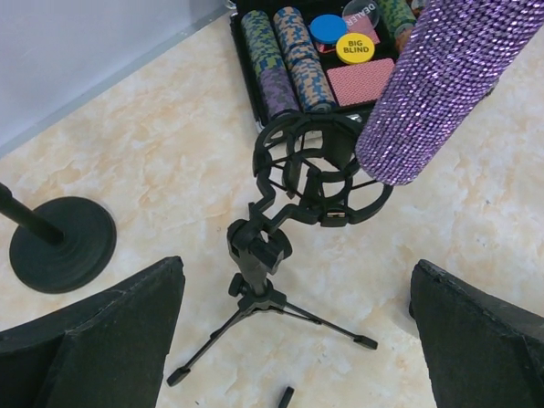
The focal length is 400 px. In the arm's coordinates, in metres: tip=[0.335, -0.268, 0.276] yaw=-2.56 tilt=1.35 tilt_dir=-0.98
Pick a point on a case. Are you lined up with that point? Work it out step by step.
Case: at (315, 68)
Spot straight below the gripper: (302, 363)
Error right in the picture ≈ 0.019 m
Error up in the picture ≈ 0.327 m
Picture right, in the arm's axes = (cos(yaw), sin(yaw)) = (cos(-2.56), sin(-2.56)) = (-0.836, -0.549)
Picture up, in the arm's axes = (-sin(yaw), cos(yaw)) = (0.549, -0.836)
Move = error right × picture right + error up × picture up = 0.019 × (-0.836, -0.549) + 0.327 × (0.549, -0.836) = (0.164, -0.284) m
Target = tip + move = (0.335, -0.268) + (0.164, -0.284) = (0.499, -0.552) m
Distance to move = √(0.164² + (-0.284)²) = 0.328 m
Lined up (within 0.02 m)? 0.328 ≥ 0.02, so no
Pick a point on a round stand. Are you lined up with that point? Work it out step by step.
Round stand: at (64, 242)
Spot straight below the gripper: (302, 363)
Error right in the picture ≈ -0.251 m
Error up in the picture ≈ 0.117 m
Picture right, in the arm's axes = (cos(yaw), sin(yaw)) = (cos(-2.56), sin(-2.56)) = (-0.836, -0.549)
Picture up, in the arm's axes = (-sin(yaw), cos(yaw)) = (0.549, -0.836)
Move = error right × picture right + error up × picture up = -0.251 × (-0.836, -0.549) + 0.117 × (0.549, -0.836) = (0.274, 0.040) m
Target = tip + move = (0.335, -0.268) + (0.274, 0.040) = (0.609, -0.228) m
Distance to move = √(0.274² + 0.040²) = 0.277 m
Lined up (within 0.02 m)? 0.277 ≥ 0.02, so no
